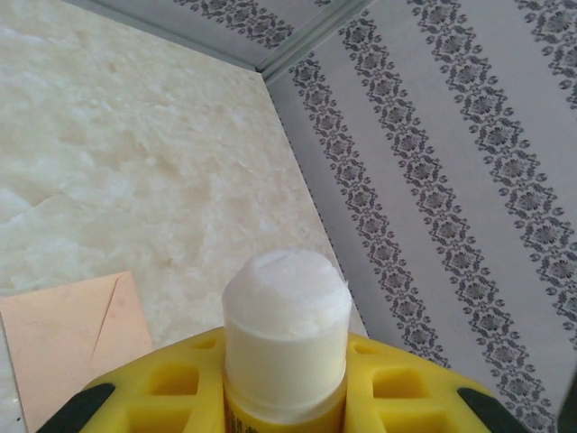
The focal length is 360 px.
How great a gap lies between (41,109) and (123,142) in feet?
0.283

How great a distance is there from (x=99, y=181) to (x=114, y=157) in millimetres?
40

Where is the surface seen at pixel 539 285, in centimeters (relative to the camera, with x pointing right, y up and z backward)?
(42.8, -11.0, -58.3)

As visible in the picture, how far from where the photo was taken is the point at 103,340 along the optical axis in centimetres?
31.4

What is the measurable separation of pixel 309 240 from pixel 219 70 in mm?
349

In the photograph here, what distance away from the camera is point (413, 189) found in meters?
0.679

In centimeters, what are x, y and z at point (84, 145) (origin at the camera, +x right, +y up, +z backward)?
(-21.1, 7.8, -37.4)

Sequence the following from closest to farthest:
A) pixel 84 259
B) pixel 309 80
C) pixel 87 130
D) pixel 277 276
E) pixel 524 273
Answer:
1. pixel 277 276
2. pixel 84 259
3. pixel 87 130
4. pixel 524 273
5. pixel 309 80

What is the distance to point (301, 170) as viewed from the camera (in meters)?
0.803

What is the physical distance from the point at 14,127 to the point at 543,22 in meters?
0.723

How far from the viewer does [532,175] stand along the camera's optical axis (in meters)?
0.573

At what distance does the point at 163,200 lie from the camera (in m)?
0.431

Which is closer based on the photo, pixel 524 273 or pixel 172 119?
pixel 172 119

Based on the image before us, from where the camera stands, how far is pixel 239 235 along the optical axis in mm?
512

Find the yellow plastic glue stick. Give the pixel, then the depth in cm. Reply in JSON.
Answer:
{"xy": [287, 308], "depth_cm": 6.0}

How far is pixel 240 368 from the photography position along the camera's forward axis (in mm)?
63

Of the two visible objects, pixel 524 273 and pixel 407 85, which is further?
pixel 407 85

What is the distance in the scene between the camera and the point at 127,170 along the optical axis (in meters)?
0.406
